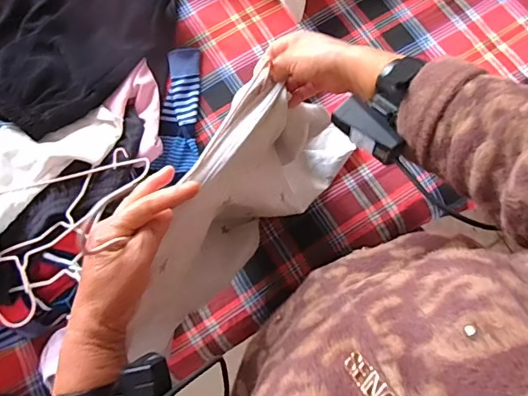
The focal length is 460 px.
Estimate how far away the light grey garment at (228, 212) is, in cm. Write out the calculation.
Endpoints: (313, 104), (130, 360)
Real span ≈ 40.3 cm
Span in the image = sqrt((313 - 130)^2 + (360 - 104)^2) = 315 px
Depth = focal length * real span / span in the image = 460 * 40.3 / 315 = 58.9 cm
